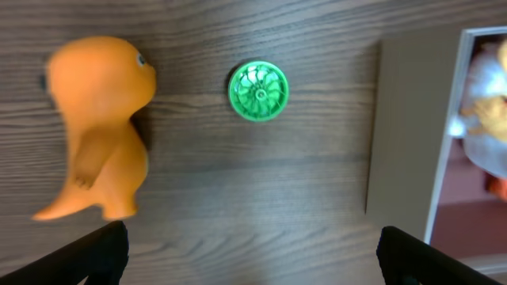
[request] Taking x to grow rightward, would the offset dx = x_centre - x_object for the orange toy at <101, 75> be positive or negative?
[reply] Positive.
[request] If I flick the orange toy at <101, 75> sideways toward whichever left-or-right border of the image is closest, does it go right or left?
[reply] Left.
